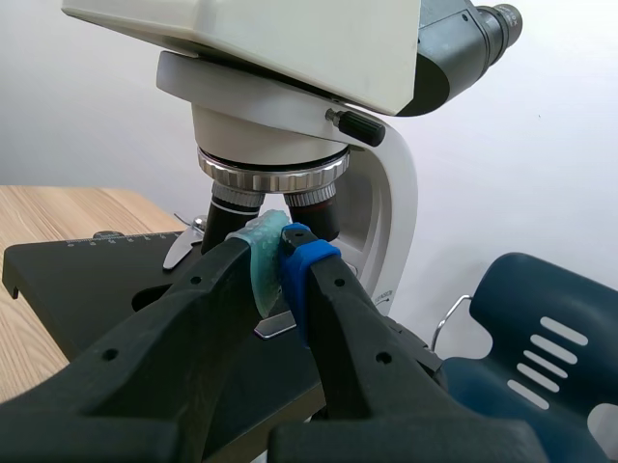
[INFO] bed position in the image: Not visible
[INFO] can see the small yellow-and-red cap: Nope
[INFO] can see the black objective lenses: Yep
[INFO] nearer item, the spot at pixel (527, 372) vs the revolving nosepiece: The revolving nosepiece
